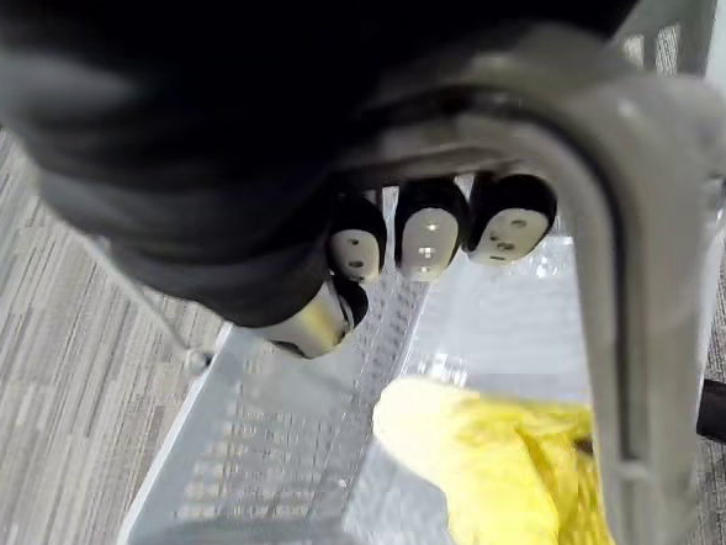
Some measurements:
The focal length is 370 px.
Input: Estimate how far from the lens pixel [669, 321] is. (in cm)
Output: 6.4
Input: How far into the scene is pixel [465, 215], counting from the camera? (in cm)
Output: 9.3
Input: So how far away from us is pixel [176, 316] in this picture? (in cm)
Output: 82.5
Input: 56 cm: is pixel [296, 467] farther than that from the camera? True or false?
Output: false
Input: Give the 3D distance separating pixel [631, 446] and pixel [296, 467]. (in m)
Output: 0.311
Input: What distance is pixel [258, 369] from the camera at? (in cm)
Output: 28.1
